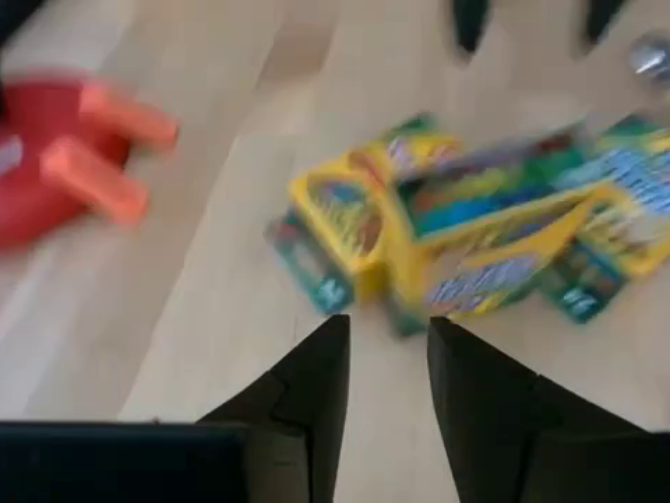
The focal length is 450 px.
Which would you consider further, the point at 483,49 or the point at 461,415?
the point at 483,49

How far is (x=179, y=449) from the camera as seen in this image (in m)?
0.035

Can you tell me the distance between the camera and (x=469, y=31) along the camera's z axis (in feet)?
0.545

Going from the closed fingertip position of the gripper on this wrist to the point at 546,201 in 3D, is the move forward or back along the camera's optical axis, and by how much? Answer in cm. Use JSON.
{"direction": "forward", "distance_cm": 4.1}

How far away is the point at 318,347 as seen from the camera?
8.5 cm

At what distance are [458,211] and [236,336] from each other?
137 millimetres

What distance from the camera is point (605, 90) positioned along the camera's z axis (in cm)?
30.8

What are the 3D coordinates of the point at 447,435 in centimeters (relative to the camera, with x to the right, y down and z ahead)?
(2.2, 3.7, 8.9)

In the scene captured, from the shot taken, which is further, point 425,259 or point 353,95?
point 353,95

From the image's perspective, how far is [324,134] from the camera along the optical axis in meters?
0.308

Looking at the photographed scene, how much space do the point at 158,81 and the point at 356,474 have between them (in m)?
0.320

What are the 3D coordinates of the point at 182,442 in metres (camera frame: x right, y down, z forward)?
(-0.012, 0.015, 0.035)

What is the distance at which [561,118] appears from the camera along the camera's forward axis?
0.297 m

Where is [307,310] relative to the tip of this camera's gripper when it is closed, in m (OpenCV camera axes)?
(-0.027, 0.011, 0.128)

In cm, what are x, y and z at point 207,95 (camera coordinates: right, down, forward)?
(-9.6, -11.8, 34.4)

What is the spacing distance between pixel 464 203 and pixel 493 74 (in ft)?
0.740

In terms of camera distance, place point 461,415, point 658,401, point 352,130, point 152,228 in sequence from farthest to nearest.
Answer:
point 352,130, point 152,228, point 658,401, point 461,415

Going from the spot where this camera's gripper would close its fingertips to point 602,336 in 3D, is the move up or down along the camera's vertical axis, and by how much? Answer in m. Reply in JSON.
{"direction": "down", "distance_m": 0.021}

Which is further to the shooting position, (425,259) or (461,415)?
(425,259)

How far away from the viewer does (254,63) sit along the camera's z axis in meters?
0.361

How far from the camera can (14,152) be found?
28.5 cm

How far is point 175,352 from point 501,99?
265 mm

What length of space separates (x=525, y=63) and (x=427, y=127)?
0.420 ft

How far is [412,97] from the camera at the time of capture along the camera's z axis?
1.056 ft

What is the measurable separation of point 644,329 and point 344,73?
10.18 inches

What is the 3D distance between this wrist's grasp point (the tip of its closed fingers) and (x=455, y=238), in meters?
0.055

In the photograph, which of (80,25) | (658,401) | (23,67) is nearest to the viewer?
(658,401)
